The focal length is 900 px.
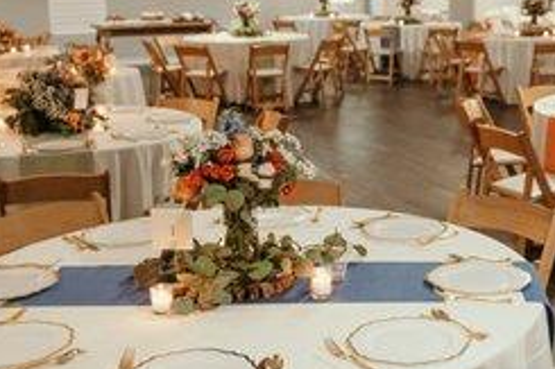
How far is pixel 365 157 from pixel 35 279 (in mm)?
5343

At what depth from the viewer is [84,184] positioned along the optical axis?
11.7 ft

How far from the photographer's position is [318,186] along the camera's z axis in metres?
3.40

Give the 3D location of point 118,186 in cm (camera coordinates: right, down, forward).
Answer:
(-75, 1, 442)

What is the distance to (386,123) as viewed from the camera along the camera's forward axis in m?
9.25

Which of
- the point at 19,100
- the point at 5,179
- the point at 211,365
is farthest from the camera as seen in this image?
the point at 19,100

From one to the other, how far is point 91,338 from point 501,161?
3642 mm

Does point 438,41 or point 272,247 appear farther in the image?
point 438,41

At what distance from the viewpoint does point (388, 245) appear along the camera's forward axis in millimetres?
2651

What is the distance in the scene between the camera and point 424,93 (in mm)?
11358

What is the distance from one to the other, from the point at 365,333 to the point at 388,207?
3.97 meters

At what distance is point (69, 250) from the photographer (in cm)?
276

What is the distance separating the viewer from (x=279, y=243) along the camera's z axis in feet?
8.01

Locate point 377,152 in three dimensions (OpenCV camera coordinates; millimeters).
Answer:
(871, -276, 7783)

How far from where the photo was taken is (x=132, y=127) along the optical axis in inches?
192

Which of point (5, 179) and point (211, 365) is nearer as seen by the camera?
point (211, 365)

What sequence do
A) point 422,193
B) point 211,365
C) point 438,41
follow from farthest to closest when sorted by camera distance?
point 438,41 > point 422,193 > point 211,365

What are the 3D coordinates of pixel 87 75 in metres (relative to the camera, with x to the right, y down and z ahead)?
(-0.98, -0.57, 4.82)

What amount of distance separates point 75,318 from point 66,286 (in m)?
0.23

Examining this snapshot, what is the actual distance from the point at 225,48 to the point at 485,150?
5.59 m

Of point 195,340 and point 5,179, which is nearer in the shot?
point 195,340

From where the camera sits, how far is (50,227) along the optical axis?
309 cm

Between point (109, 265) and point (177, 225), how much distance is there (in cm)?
40
